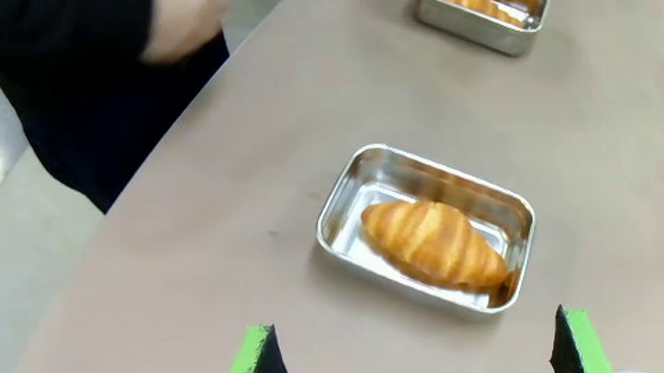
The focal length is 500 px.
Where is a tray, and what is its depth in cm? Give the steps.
Position in the image: (381, 174)
Edges: (330, 194), (525, 266)
Span in the image = √((525 - 330)² + (266 - 194)²) = 208 px
True span ≈ 19.3 cm
Distance = focal length · true span / span in the image = 500 · 19.3 / 208 = 46.4 cm
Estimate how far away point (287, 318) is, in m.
0.431
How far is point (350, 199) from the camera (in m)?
0.500
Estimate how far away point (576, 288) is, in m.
0.491
